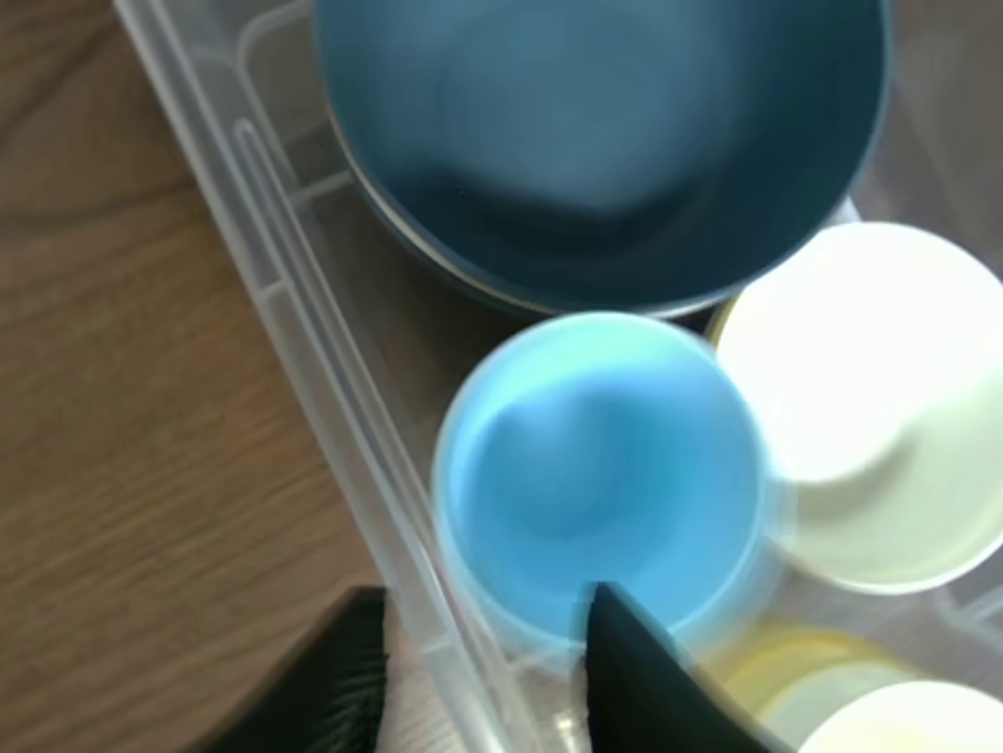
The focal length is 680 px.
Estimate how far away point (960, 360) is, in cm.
24.8
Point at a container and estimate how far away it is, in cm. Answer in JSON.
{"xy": [383, 337], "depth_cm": 27.6}
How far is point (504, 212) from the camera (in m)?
0.25
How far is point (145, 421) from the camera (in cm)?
26.4
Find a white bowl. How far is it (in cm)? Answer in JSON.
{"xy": [884, 362], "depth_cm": 26.4}
